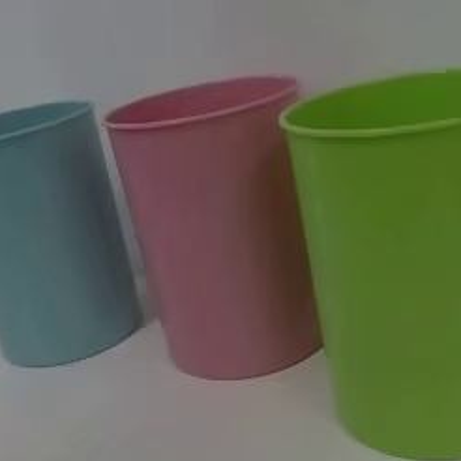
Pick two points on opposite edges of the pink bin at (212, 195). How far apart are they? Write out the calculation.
Actual span ≈ 25.1 cm
Edges: (198, 86), (244, 375)
Apparent span = √((244 − 198)² + (375 − 86)²) = 293 px
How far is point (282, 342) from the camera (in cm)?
60.3
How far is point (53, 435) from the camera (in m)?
0.59
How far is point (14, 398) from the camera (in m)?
0.65
